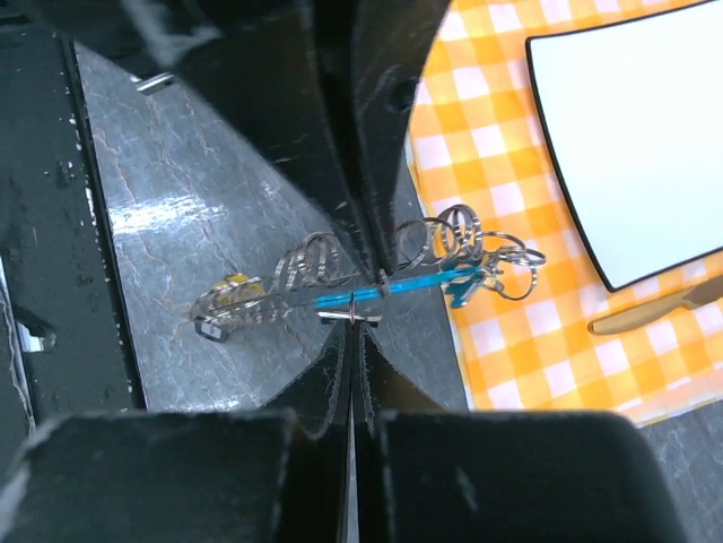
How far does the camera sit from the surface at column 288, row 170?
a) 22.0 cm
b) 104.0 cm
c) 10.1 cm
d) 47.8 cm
c
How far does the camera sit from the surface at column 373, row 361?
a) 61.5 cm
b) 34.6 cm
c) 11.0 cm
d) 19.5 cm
c
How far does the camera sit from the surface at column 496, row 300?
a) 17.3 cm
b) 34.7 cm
b
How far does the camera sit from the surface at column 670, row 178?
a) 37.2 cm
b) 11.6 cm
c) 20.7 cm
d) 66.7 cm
a
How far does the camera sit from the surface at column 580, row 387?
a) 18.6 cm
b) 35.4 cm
b
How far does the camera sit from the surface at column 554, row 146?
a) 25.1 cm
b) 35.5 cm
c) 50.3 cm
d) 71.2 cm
b
